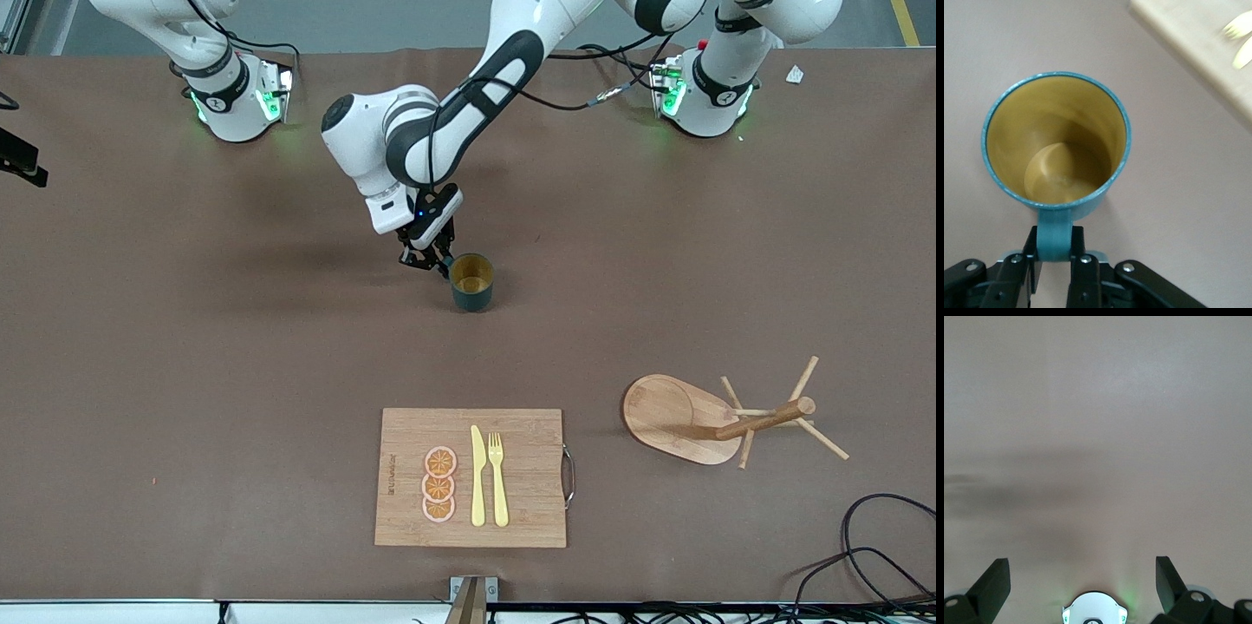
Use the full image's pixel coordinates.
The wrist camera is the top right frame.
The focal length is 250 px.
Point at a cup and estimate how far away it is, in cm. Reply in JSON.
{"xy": [1056, 138], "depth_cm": 20.6}
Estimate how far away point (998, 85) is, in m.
0.30
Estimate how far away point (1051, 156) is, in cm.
21.2
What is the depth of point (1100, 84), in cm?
14.1
